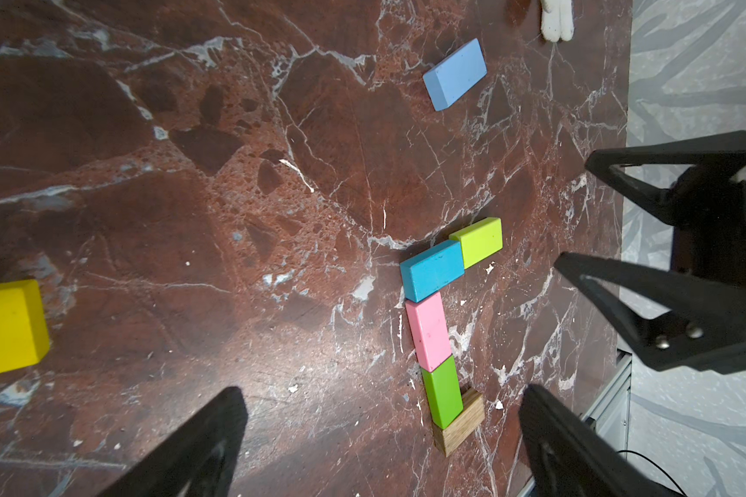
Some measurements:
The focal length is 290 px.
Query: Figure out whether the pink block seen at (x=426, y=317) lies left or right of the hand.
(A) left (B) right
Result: B
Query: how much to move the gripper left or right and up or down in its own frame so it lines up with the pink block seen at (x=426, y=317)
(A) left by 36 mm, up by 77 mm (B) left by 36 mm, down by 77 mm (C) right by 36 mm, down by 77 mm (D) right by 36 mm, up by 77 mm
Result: C
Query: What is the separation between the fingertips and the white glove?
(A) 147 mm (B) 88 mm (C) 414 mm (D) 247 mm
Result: C
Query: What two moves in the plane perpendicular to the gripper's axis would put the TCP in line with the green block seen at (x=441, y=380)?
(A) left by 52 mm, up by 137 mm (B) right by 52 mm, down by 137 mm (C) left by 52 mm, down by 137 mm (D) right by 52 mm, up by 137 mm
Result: B
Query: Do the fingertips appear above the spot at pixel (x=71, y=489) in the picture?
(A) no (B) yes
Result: B
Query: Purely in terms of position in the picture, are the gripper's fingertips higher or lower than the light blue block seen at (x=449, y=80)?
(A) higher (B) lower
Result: B
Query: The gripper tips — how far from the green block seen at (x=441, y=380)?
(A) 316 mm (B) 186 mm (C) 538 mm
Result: B
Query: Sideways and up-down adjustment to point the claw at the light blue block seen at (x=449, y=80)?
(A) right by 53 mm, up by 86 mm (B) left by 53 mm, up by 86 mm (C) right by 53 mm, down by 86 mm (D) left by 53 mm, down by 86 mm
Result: A
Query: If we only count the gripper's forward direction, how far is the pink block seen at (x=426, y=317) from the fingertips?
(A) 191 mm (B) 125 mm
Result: B
